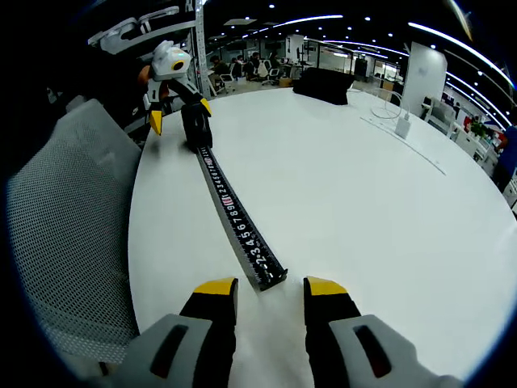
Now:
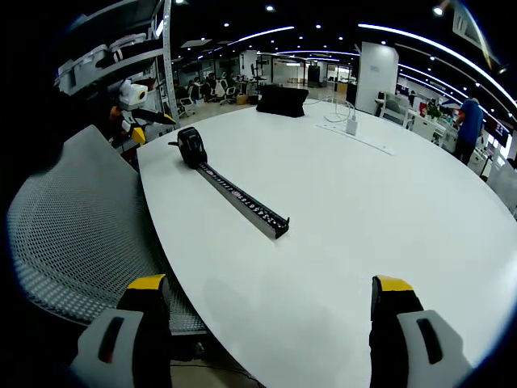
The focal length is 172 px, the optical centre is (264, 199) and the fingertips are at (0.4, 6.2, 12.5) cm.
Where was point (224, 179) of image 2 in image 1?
[221, 174]
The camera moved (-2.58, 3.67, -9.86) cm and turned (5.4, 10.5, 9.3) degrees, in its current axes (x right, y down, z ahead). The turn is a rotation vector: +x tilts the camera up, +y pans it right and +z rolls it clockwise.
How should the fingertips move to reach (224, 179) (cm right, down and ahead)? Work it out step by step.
In image 1: (221, 174)
Lens distortion: small
Corrected for the turn = (221, 174) rotated by (-5.4, -10.5, -9.3) degrees = (184, 200)
Disparity in x = 184 - 224 = -40 px
Pixels from centre = 184 - 264 = -80 px
Depth = (focal length * move right - pixels from centre * move ahead) / disparity = (172 * (-2.58) - (-80) * (-9.86)) / (-40) = (-443.76 - 788.8) / (-40) = -1232.56 / (-40) = 30.8 cm
Right of the camera: about -7.3 cm
Down from the camera: about -3.5 cm
From the fingertips = (right, down, depth) - fingertips = (-7.3, -3.5, 30.8) - (0.4, 6.2, 12.5) = (-7.7, -9.7, 18.3) cm
Between the fingers? no
